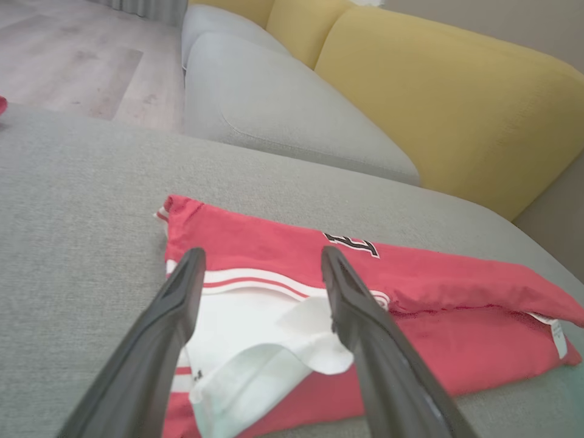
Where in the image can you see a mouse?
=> Not visible
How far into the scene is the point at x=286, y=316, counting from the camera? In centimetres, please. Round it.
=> Approximately 19 centimetres
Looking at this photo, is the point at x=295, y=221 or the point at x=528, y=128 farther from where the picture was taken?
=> The point at x=528, y=128
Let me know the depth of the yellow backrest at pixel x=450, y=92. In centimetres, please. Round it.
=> Approximately 83 centimetres
